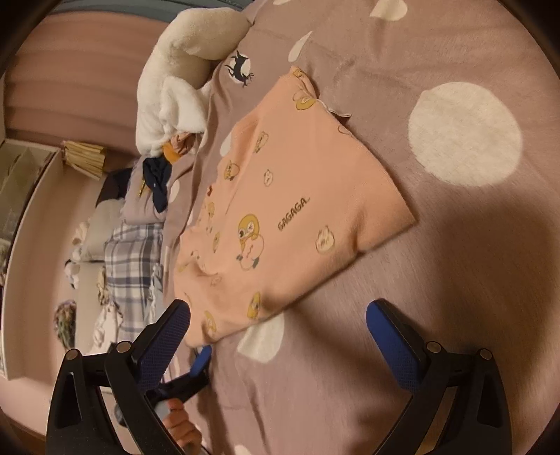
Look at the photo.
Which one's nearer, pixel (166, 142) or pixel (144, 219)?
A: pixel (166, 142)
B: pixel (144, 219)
A
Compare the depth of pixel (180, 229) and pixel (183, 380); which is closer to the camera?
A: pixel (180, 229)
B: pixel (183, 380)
B
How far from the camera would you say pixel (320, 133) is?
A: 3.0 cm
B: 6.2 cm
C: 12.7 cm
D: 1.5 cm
C
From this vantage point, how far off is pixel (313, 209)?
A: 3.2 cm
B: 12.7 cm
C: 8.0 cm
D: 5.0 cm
B
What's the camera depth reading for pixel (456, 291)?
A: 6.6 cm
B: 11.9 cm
A
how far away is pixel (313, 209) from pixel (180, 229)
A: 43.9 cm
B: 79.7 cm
A
